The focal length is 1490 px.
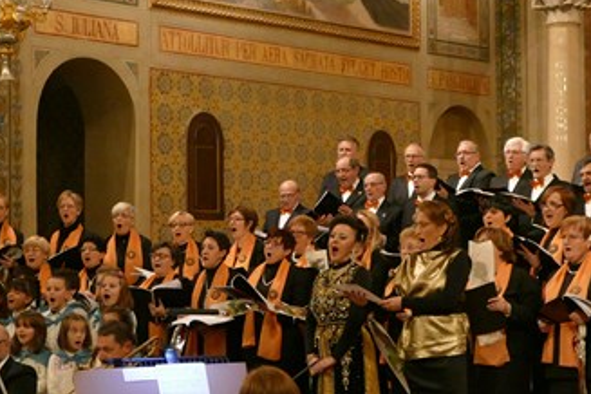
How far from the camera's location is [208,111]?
17183 mm

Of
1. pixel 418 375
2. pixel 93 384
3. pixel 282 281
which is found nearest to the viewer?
pixel 93 384

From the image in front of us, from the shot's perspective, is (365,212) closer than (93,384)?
No

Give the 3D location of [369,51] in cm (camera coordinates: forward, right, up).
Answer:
(1933, 95, 187)

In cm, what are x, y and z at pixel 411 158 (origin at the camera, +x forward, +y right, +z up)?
(1265, 97, 33)

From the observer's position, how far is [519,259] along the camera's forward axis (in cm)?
990

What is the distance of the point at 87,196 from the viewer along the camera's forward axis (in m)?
16.9

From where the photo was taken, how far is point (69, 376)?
8.85m

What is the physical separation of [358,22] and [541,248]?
1000 cm

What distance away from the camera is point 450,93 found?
2066 centimetres

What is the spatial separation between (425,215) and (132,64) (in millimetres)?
8603

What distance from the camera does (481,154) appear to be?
21.3 metres

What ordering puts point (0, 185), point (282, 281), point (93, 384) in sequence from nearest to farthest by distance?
1. point (93, 384)
2. point (282, 281)
3. point (0, 185)

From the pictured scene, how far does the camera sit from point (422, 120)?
66.1 ft

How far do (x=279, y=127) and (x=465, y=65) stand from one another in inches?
155

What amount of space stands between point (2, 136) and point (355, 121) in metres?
5.55

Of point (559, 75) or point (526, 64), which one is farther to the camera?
point (526, 64)

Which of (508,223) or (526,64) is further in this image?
(526,64)

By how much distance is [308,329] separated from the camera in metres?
9.22

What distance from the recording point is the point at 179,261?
11.9 meters

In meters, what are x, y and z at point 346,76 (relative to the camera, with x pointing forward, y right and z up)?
(18.96, 0.64, 1.52)

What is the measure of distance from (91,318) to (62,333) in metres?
0.97

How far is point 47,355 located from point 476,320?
2.63m
